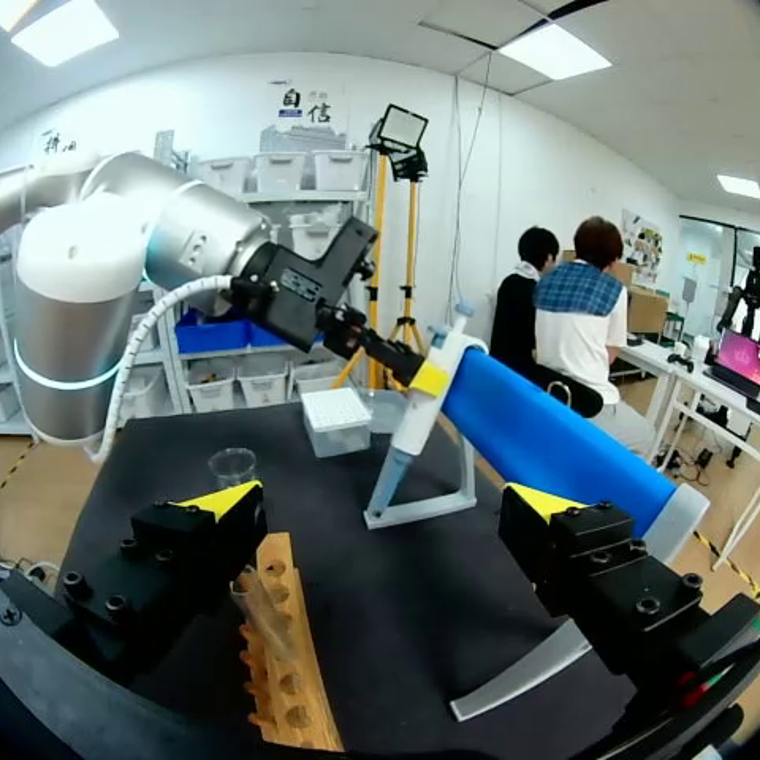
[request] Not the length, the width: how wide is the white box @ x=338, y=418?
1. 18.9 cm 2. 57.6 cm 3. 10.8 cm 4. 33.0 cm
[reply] 3.
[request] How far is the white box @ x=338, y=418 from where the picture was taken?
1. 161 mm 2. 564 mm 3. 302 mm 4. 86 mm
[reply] 2.
